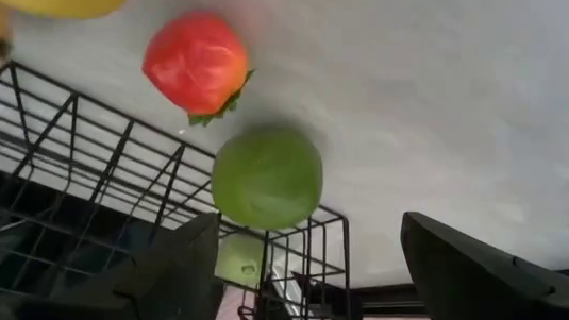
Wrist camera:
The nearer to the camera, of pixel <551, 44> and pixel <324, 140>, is pixel <551, 44>.
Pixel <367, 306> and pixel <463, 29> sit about 389 mm from each other.
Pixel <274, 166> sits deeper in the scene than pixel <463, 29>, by 40 mm.
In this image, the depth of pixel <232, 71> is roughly 104 mm.
